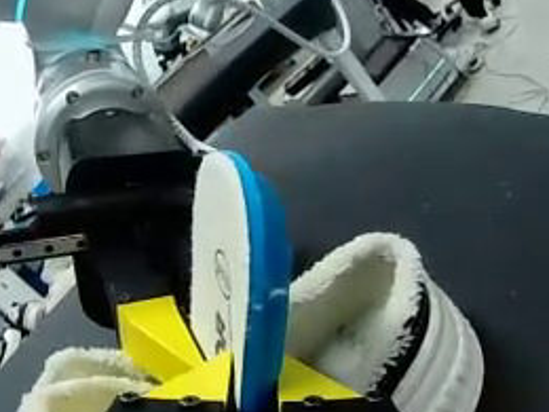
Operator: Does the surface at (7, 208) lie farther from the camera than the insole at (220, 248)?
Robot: Yes.
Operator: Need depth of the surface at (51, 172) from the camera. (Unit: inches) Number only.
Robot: 10.5
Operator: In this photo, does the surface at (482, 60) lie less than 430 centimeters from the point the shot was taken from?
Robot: Yes.
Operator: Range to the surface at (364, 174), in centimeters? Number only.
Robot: 28.7
